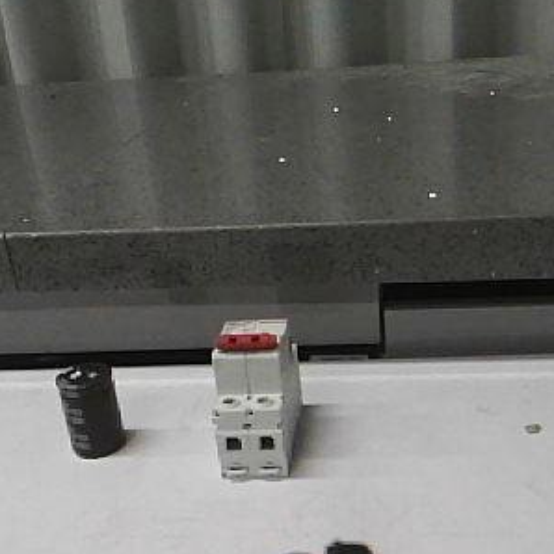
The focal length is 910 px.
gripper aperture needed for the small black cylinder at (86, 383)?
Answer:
approximately 0.028 metres
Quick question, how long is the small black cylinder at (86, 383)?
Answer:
approximately 0.051 metres
